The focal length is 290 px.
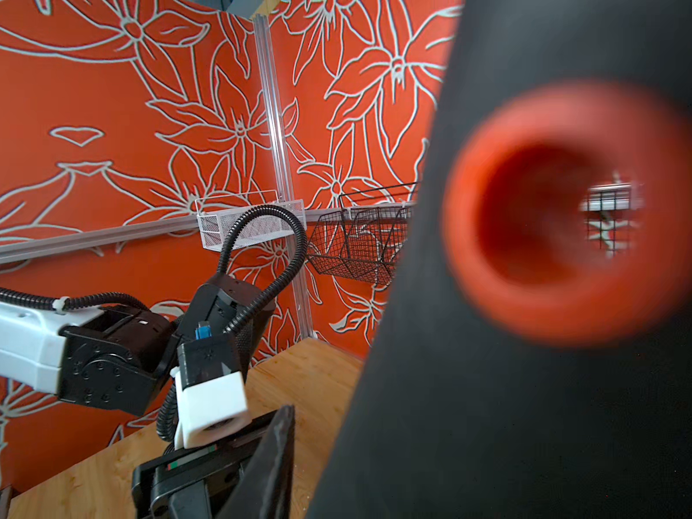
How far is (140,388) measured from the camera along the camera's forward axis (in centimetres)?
25.4

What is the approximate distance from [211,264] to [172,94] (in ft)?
1.366

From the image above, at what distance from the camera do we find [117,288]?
2.129 feet

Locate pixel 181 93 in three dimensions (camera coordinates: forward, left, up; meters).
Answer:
(0.723, 0.428, 0.401)

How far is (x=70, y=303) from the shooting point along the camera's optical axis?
0.852ft

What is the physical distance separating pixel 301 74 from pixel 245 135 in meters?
0.230

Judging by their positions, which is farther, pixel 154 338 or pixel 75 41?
pixel 75 41

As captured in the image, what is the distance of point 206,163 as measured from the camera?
2.556 feet

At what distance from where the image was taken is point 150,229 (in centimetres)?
67.6

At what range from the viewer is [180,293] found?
0.747 m

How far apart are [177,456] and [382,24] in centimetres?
71.4

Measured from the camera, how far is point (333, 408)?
26.05 inches

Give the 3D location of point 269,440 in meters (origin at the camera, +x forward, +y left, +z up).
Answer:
(0.078, 0.021, -0.045)

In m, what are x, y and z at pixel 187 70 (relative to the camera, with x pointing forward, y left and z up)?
(0.728, 0.415, 0.459)

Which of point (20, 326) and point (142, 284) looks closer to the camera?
point (20, 326)

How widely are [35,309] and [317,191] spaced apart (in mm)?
664

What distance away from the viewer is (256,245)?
2.920 ft

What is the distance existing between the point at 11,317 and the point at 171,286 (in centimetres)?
51.5

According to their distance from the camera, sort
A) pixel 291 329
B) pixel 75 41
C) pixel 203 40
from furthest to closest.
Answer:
1. pixel 291 329
2. pixel 203 40
3. pixel 75 41

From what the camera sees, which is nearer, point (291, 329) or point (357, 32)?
point (357, 32)

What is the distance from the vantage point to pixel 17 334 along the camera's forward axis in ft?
0.792

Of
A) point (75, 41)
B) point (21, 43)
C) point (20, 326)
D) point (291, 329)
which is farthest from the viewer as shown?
point (291, 329)

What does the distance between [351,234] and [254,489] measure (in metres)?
0.724
